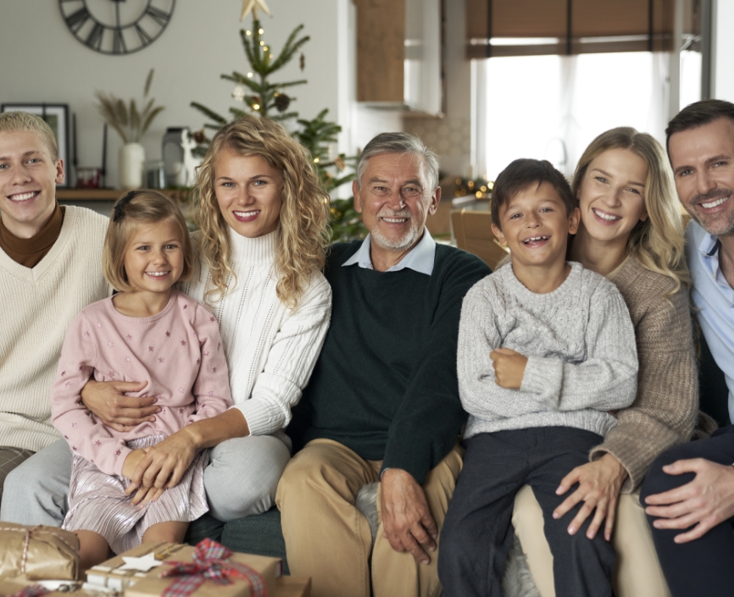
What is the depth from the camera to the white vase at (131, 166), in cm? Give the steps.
Edge pixels: (131, 142), (131, 189)
True size across the view ≈ 30.5 cm
Size in the image = 189 − 142 = 47 px
Focal length ≈ 730 px
Depth = focal length × true size / size in the image = 730 × 30.5 / 47 = 473.7 cm
